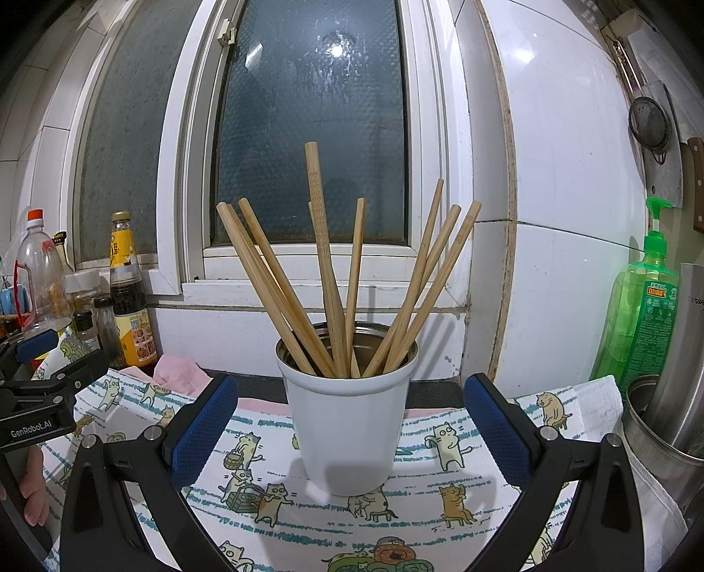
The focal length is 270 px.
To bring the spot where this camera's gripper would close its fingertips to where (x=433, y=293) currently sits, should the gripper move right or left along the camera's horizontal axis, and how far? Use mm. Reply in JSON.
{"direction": "right", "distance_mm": 55}

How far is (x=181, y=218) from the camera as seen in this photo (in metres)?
0.35

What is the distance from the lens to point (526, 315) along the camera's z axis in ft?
0.80

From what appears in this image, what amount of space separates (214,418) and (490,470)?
8.93 inches

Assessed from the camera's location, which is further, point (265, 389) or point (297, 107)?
point (297, 107)

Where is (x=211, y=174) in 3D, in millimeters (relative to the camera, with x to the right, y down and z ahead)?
(-256, -221, 404)

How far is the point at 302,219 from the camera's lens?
0.43 metres

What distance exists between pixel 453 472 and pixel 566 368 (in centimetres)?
20.4

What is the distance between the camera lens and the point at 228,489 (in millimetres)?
167

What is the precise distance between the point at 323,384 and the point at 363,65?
1.662ft

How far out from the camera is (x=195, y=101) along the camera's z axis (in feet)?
1.00

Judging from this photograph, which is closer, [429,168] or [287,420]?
[287,420]

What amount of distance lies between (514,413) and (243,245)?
0.19 meters

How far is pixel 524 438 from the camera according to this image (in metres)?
0.06

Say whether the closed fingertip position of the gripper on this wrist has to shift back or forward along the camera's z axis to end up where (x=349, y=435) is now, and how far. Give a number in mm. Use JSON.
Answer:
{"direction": "forward", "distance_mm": 23}

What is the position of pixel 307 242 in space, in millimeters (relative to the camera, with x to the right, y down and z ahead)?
(-75, -89, 432)

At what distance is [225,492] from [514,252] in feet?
1.12

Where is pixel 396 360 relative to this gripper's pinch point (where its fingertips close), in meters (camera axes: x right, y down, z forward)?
(0.029, 0.007, 0.052)

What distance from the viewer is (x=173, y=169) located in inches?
12.30

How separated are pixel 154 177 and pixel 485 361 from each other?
572 millimetres

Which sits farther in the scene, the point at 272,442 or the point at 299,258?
the point at 299,258

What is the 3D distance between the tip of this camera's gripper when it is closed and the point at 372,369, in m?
0.07

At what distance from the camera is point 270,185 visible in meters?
0.42

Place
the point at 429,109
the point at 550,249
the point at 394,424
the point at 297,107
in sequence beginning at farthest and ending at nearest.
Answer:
the point at 297,107, the point at 429,109, the point at 550,249, the point at 394,424

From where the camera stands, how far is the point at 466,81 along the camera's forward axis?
0.27 metres

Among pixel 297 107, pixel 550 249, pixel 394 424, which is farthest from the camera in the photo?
pixel 297 107

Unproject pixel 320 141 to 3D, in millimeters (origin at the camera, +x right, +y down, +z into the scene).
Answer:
(-55, -259, 396)
